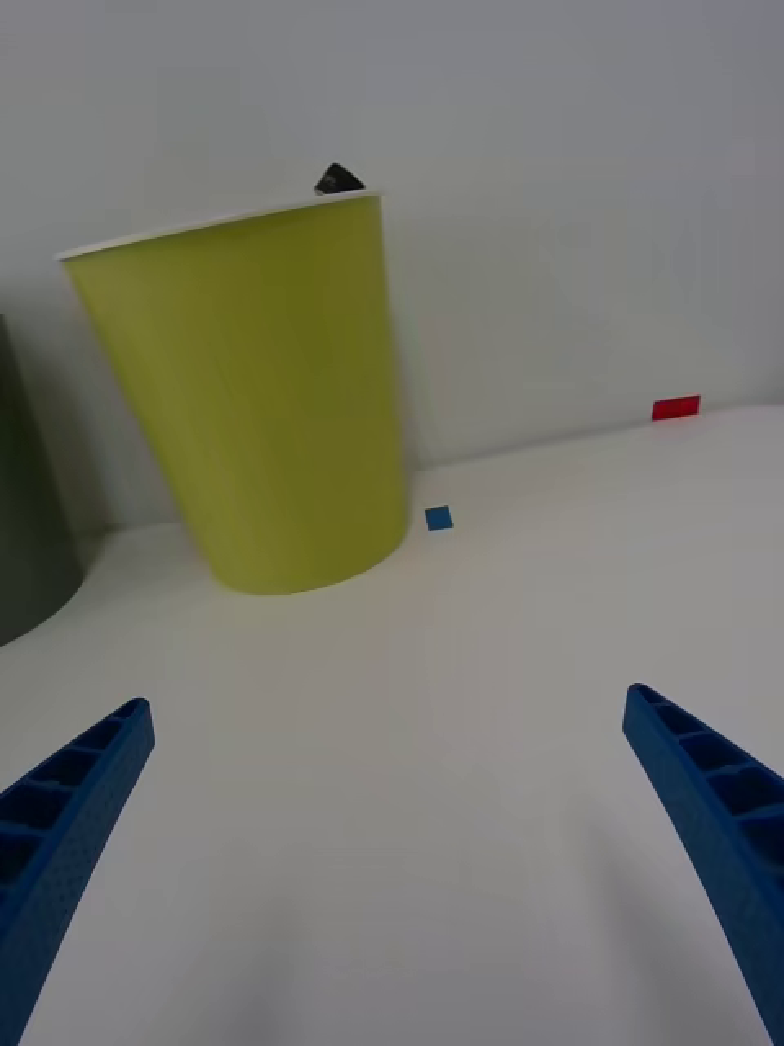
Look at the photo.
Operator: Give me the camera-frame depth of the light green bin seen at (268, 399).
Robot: 0.367 m
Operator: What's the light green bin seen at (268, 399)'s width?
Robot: 0.168 m
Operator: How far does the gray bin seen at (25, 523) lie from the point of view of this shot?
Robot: 0.441 m
